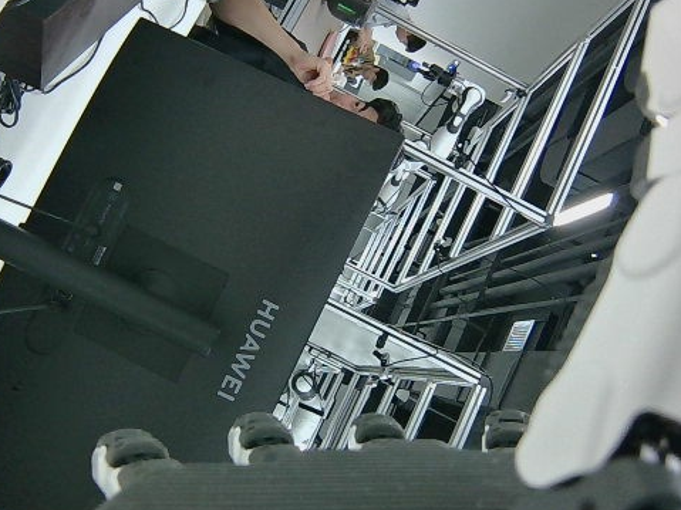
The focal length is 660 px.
From the lens, the spot at x=20, y=253 is about 57 cm away.
Seen from the camera, the spot at x=47, y=277 lies at a depth of 57 cm.
The camera sees the spot at x=80, y=250 at a depth of 67 cm.
As far as I can tell, the spot at x=269, y=317 is 66 cm from the camera.
